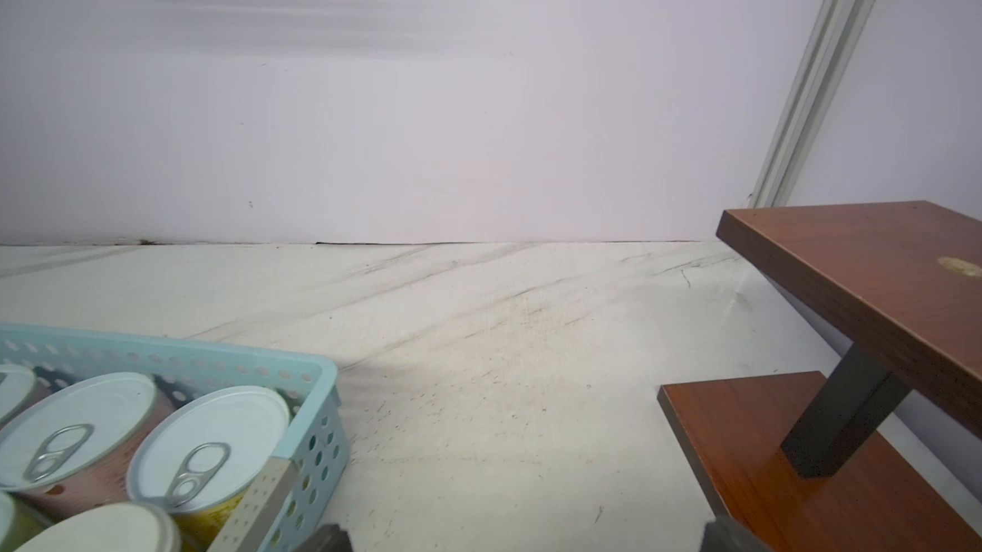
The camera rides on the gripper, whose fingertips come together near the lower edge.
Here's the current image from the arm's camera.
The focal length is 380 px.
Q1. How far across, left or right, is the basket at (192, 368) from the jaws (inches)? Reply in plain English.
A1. The arm's lateral step to align the jaws with the basket at (192, 368) is 8.5 inches left.

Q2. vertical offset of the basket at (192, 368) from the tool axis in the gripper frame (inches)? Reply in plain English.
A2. For the arm to point straight at the basket at (192, 368), its up/down shift in the end effector's frame is 1.7 inches down.

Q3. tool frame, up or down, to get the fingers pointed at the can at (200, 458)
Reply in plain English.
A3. To aim directly at the can at (200, 458), the end effector must shift, in its own frame, down.

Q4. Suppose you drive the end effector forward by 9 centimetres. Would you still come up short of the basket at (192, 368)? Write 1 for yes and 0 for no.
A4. 1

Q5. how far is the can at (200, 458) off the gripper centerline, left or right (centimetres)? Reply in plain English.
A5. To be in line with the can at (200, 458), the fingertips should slide 17.6 centimetres left.

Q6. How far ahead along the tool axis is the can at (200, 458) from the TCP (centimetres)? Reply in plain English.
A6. Only counting the approach direction, the can at (200, 458) is forward of the fingertip plane by 8.8 centimetres.

